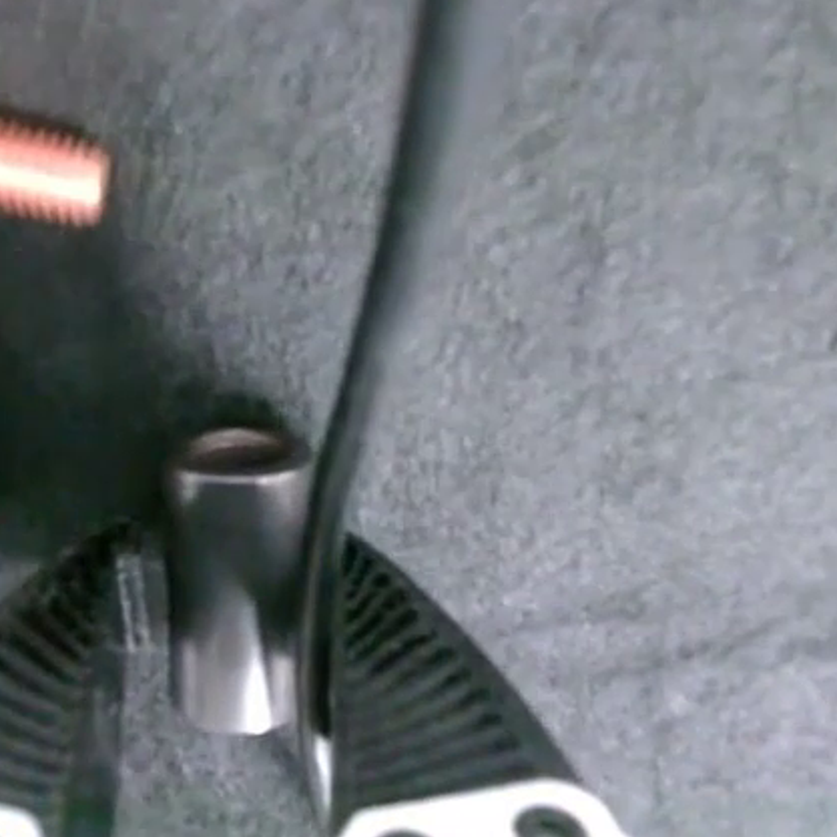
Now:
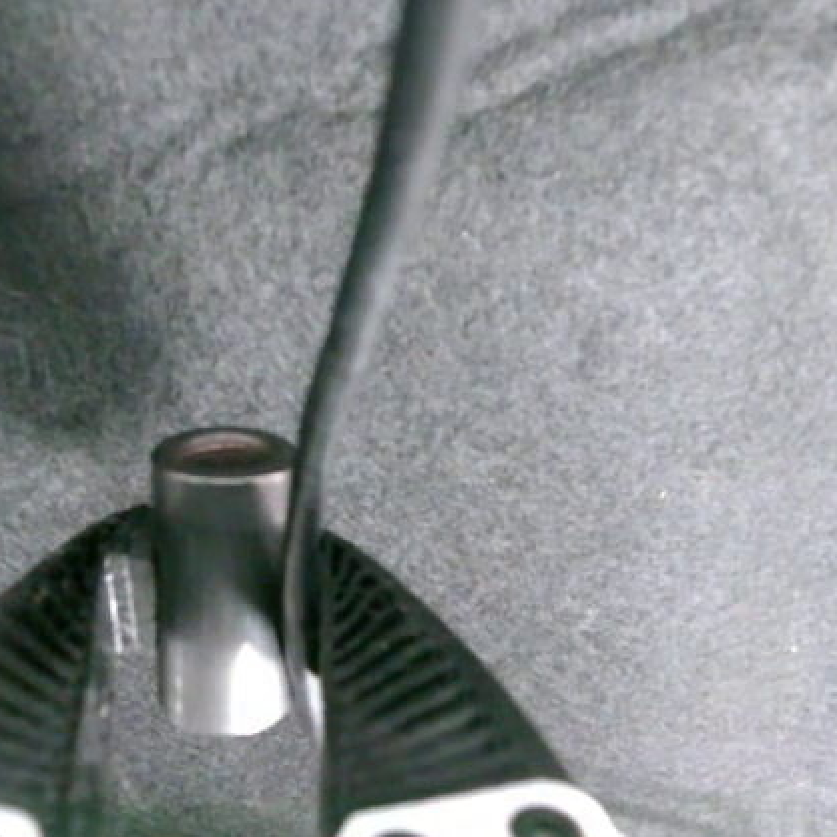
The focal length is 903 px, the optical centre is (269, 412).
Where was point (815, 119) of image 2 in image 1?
out of view
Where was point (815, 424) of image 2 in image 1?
out of view
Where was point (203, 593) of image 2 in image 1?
moved
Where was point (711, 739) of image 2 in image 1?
out of view
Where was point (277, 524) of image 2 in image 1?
moved
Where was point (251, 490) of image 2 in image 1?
moved
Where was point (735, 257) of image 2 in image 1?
out of view
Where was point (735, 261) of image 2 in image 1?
out of view
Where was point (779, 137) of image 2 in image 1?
out of view
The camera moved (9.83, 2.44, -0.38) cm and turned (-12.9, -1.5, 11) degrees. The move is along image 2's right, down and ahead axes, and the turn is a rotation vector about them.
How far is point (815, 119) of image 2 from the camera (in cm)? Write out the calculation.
Match in image 1: out of view, so can't triangulate
Depth ≈ 12.0 cm
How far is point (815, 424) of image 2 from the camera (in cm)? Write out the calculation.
Match in image 1: out of view, so can't triangulate
Depth ≈ 14.9 cm
